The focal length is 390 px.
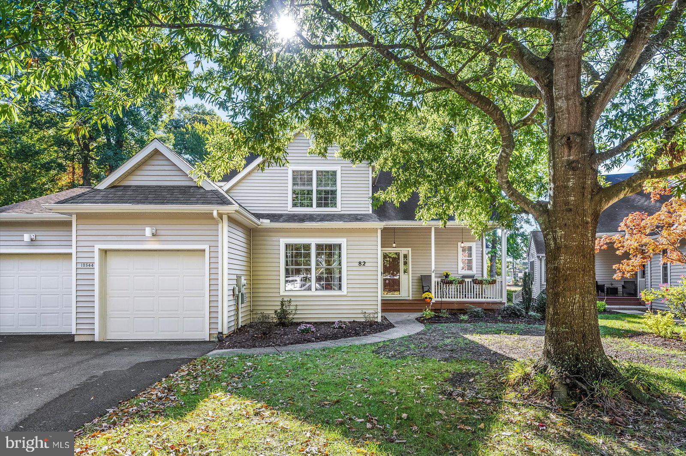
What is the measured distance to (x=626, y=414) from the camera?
4.46 m

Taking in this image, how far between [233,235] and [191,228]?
109 centimetres

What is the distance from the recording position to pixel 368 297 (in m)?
12.0

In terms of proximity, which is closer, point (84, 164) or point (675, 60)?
point (675, 60)

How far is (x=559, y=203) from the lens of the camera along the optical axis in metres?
5.28

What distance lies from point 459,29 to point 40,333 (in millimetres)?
12433

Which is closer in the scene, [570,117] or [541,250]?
[570,117]

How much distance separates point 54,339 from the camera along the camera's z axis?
9.53 m

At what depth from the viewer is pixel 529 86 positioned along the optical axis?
268 inches

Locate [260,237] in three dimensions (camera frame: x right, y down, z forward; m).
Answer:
(-2.58, 0.28, 11.99)

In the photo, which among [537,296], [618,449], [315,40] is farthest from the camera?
[537,296]

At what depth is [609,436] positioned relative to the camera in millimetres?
3988

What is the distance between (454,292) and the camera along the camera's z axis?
14.4m

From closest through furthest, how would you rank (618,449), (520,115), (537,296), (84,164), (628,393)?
(618,449), (628,393), (520,115), (537,296), (84,164)

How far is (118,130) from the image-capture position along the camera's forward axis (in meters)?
19.6

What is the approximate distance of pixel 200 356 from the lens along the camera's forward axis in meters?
7.73

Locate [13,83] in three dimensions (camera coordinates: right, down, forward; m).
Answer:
(-3.94, -1.73, 4.61)

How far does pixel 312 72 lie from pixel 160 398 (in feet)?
17.8

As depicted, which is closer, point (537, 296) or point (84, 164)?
point (537, 296)

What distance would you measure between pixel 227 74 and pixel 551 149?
17.0 feet

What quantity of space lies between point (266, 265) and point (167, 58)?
24.5 ft

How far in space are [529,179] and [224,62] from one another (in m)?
7.40

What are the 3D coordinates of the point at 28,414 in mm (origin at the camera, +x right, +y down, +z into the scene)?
(-3849, 2280, 4711)
